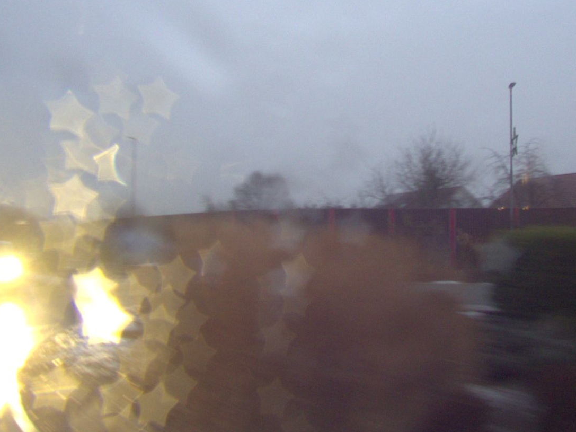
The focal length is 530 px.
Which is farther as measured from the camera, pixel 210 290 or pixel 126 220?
pixel 126 220

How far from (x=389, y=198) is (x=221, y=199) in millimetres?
44626

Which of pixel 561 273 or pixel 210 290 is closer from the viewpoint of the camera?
pixel 561 273

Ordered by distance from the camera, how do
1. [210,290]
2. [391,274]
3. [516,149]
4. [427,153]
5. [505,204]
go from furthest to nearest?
[427,153] > [210,290] > [505,204] > [516,149] > [391,274]

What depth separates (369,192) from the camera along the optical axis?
179 ft

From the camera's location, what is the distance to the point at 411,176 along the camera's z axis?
182 feet

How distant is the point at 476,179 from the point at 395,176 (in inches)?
347

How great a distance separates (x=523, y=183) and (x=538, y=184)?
1.25 m

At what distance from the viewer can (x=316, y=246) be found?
12.0 ft

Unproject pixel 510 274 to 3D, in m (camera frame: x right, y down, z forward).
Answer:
(2.45, 0.63, 5.69)

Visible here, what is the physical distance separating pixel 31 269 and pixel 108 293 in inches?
333

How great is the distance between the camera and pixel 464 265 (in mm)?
3718

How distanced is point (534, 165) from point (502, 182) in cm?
316

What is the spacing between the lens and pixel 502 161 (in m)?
42.4

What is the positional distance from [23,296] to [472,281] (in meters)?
14.3

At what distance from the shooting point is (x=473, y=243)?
79.2 feet

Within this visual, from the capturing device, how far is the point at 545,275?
539cm

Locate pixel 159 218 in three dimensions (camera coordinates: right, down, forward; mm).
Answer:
(-8444, 142, 35778)

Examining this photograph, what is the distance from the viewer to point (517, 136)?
72.8 feet

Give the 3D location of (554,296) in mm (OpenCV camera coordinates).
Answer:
(2775, 811, 5346)

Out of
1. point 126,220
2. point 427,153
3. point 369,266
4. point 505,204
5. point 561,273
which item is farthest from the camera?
point 427,153

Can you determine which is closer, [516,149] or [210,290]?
[516,149]

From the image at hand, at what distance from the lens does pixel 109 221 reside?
1715 inches
